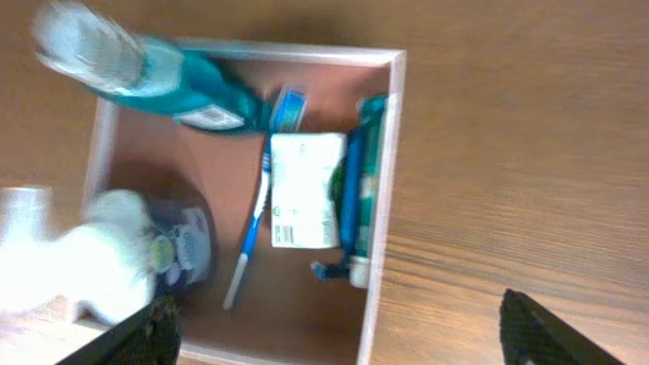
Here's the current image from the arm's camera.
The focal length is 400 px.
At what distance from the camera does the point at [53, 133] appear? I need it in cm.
Approximately 37 cm.
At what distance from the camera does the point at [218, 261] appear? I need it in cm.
Approximately 33 cm.
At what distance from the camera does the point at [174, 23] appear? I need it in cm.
Approximately 36 cm.
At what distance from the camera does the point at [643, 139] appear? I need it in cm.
Approximately 28 cm.
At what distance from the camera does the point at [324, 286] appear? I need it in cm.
Approximately 31 cm.
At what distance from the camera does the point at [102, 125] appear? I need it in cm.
Approximately 36 cm.
